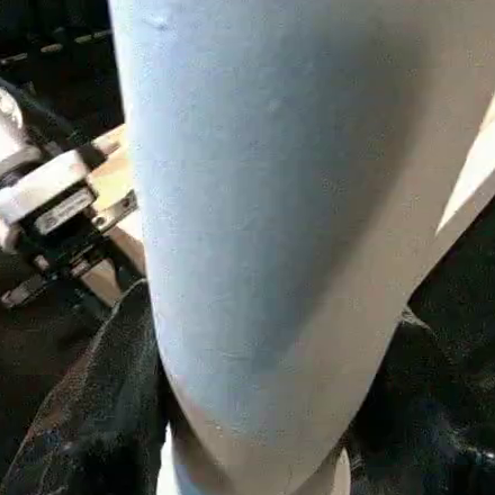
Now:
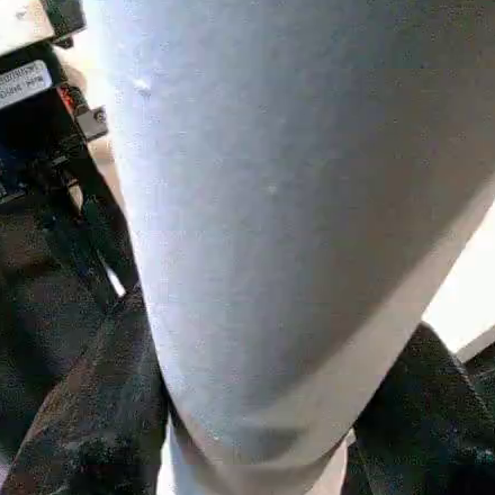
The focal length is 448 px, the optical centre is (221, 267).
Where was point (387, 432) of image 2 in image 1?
on the gripper
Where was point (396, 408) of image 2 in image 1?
on the gripper
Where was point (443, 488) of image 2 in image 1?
on the gripper
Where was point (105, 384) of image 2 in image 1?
on the gripper
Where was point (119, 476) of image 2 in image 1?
on the gripper
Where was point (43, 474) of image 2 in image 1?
on the gripper
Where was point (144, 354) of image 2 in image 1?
on the gripper
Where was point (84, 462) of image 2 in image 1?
on the gripper
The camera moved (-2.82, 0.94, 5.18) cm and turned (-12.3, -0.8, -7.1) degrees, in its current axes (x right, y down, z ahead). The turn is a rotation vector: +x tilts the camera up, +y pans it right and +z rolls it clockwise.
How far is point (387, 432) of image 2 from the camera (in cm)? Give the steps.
In image 1: it moves with the camera, so can't triangulate
Depth: about 7.7 cm
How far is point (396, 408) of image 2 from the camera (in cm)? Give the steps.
In image 1: it moves with the camera, so can't triangulate
Depth: about 7.5 cm
